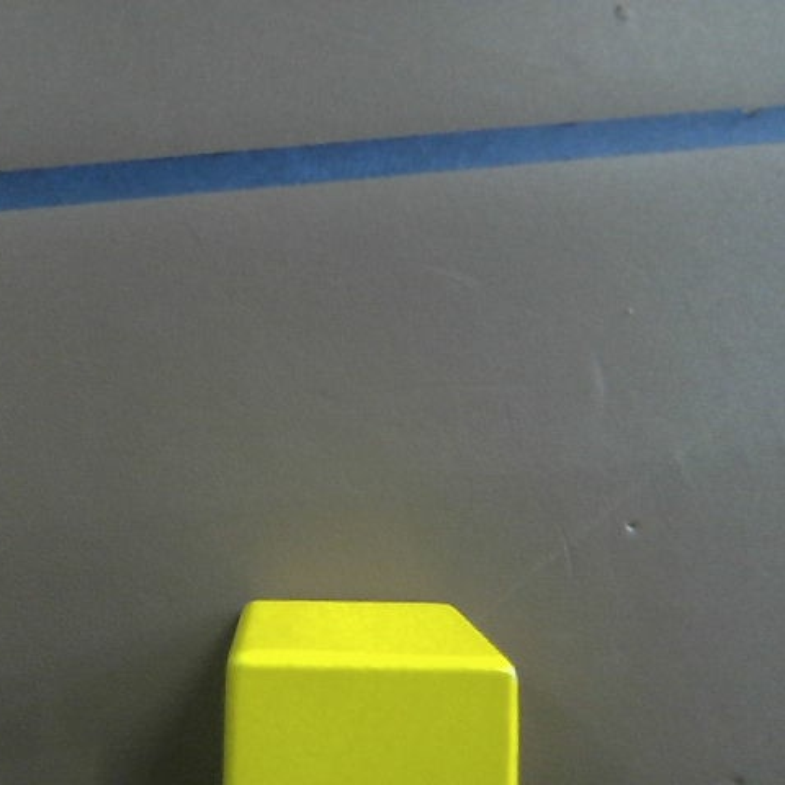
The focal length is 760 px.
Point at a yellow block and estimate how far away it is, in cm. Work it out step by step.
Pixel: (373, 695)
Edge pixels: (226, 692), (519, 692)
Apparent span = 519 - 226 = 293 px
True span ≈ 5.0 cm
Depth = focal length · true span / apparent span = 760 · 5.0 / 293 = 13.0 cm
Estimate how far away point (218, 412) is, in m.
0.181
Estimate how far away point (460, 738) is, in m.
0.129
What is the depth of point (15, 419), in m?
0.179
